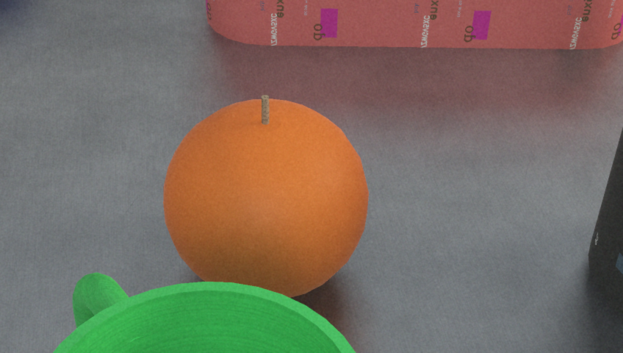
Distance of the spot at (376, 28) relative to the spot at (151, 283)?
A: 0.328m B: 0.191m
B
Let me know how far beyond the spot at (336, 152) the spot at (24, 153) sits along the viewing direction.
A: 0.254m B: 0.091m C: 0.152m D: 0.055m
B
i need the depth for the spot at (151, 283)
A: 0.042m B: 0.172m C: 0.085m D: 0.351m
D
